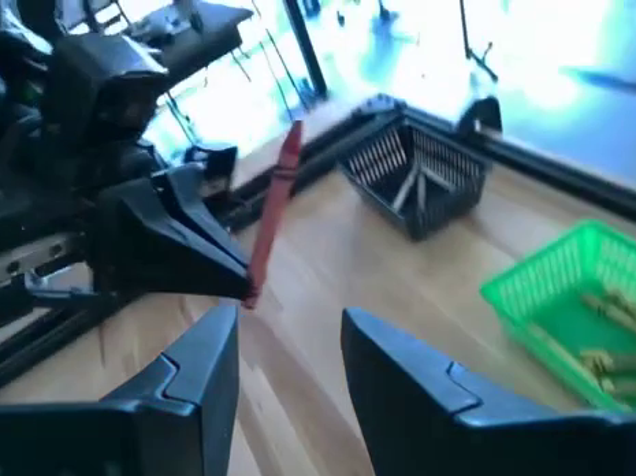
**Question:** Does the green basket at (594, 259) lie to the right of the claw here?
**Answer:** yes

**Question:** Taking the green basket at (594, 259) as the reference point, is the red crayon to the right or to the left in the picture?
**Answer:** left

**Question:** in terms of distance from the camera, is the red crayon farther or closer than the green basket at (594, 259)?
**Answer:** closer

**Question:** Assuming the red crayon stays put, should the green basket at (594, 259) be carried down or up in the picture to reach it?
**Answer:** up

